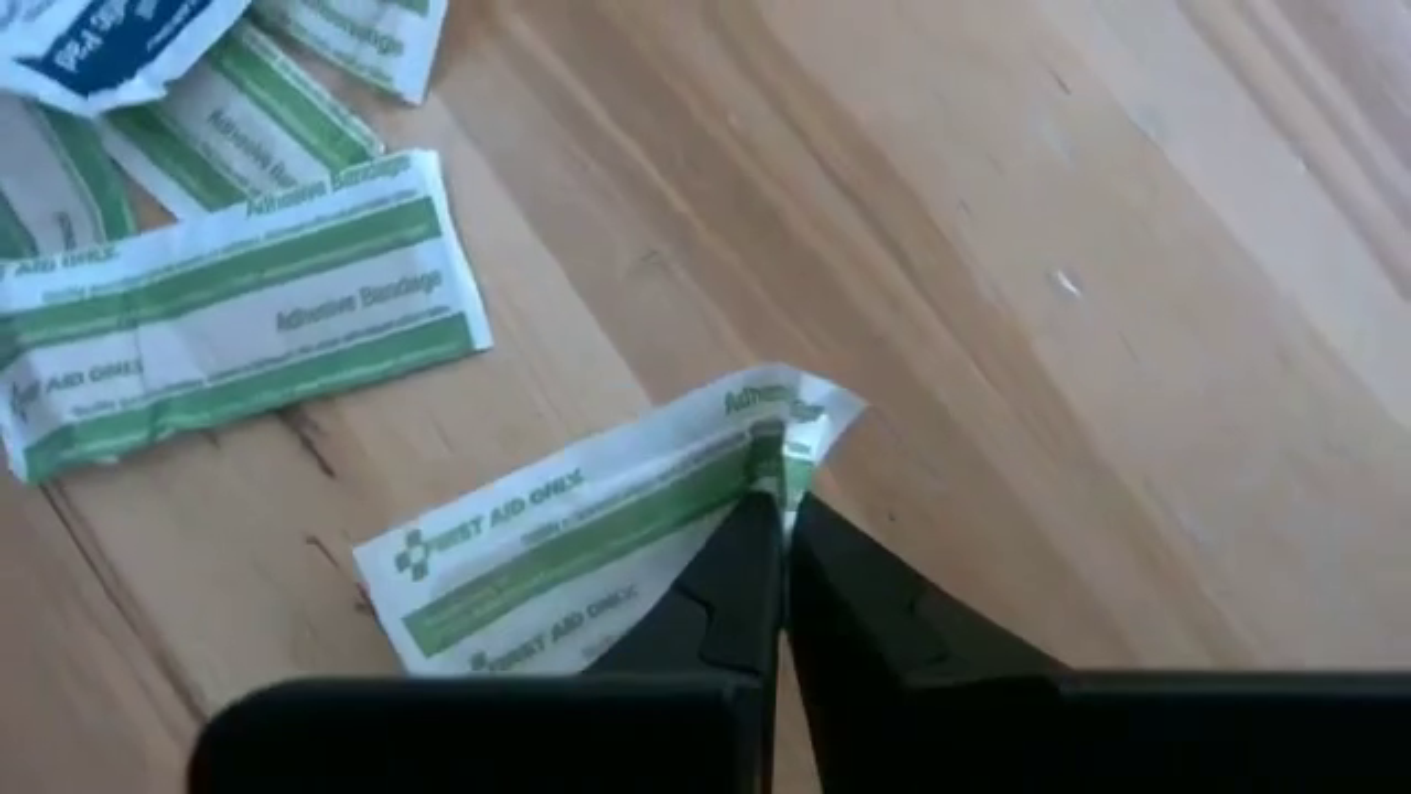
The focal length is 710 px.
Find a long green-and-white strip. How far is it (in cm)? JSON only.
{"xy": [248, 133], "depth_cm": 11.1}
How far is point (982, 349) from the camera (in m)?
0.103
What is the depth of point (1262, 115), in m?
0.103
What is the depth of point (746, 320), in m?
0.106
